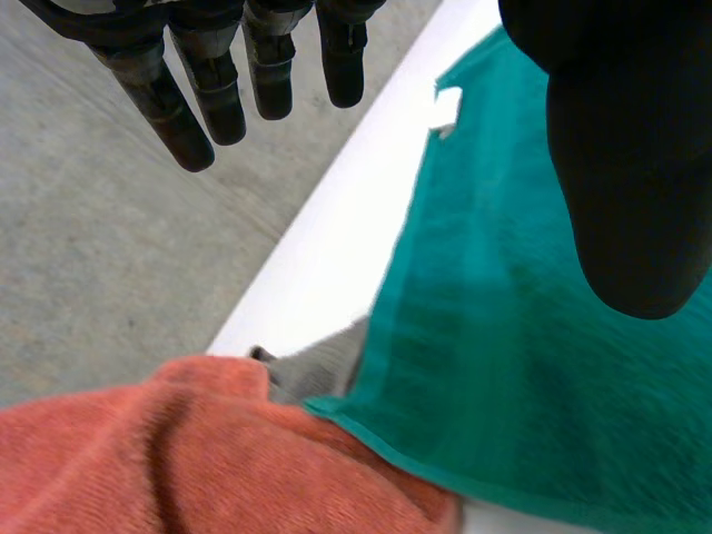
Which is further off, the orange towel seen at 167,455 or the point at 266,142? Format: JSON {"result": "point at 266,142"}
What distance is there between the green towel seen at 533,367 and the point at 78,416? In cm, please. Round it. Format: JSON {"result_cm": 20}
Camera distance of the point at 615,326? In cm, please. Round it. Format: JSON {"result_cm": 18}
I need the actual distance from the orange towel seen at 167,455 to the point at 266,142, not the on-screen one. In cm, please. Round it. Format: JSON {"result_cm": 54}
